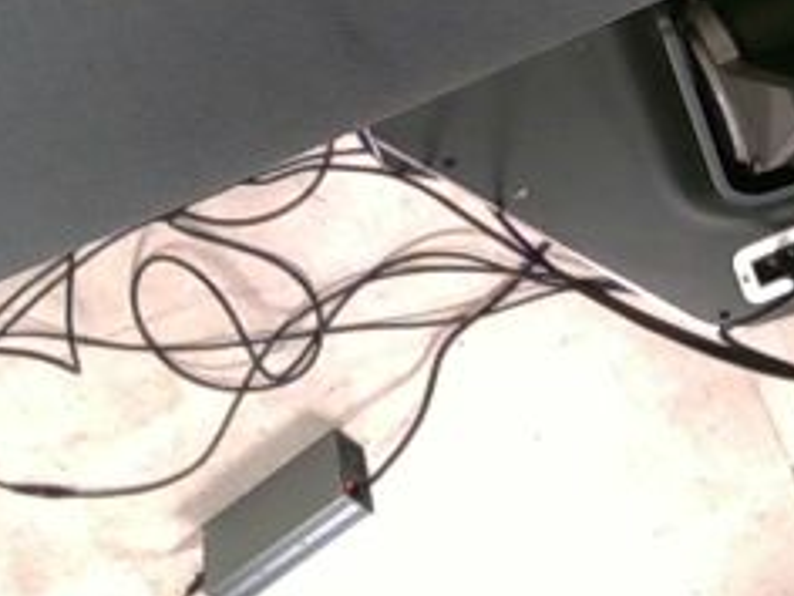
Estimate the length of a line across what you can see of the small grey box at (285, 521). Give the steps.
Real size ≈ 9.5 cm
Edges: (259, 486), (309, 554)
Apparent size = √((309 - 259)² + (554 - 486)²) = 84 px
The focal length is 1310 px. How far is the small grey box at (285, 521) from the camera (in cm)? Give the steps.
Distance from the camera = focal length × real size / apparent size = 1310 × 9.5 / 84 = 148.2 cm
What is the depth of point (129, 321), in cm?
134.3
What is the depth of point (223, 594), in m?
1.47
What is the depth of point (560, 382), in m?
1.48
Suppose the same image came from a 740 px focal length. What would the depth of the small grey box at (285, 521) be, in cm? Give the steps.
Distance from the camera = focal length × real size / apparent size = 740 × 9.5 / 84 = 83.7 cm
